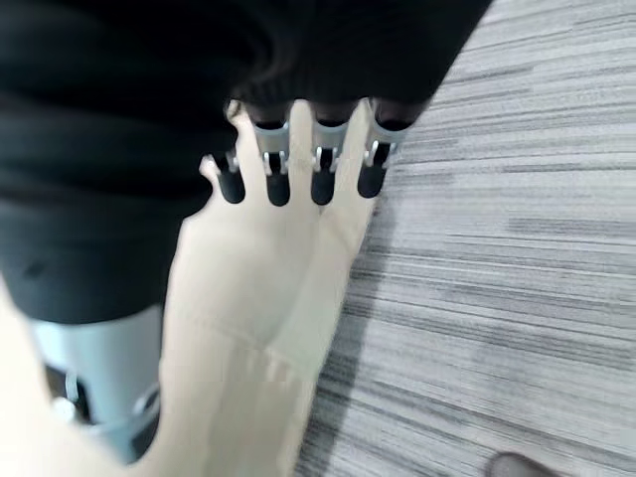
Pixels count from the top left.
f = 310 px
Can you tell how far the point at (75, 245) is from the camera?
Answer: About 5.6cm.
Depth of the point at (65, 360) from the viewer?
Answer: About 6.4cm.
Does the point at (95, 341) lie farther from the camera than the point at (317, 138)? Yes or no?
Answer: No.
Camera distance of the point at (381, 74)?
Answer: About 7.3cm.
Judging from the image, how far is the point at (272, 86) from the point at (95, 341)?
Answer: About 6.8cm.
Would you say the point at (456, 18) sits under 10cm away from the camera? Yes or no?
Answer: Yes.
